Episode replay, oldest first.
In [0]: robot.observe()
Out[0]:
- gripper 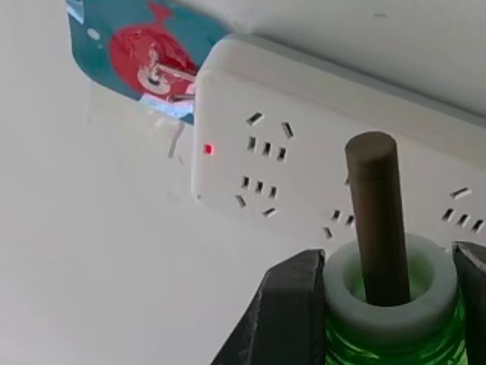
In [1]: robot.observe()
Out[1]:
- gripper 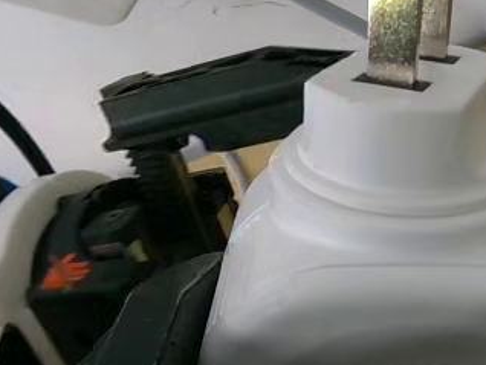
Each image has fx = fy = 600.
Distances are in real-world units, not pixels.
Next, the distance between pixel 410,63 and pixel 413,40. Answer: 0.1 inches
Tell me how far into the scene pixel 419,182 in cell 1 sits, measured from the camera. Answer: 2.7 inches
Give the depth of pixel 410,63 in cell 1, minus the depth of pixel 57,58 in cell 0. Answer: -9.1 inches
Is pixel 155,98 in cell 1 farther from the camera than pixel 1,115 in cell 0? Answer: no
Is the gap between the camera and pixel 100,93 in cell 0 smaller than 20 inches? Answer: yes
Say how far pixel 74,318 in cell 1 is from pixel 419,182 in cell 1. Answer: 3.4 inches
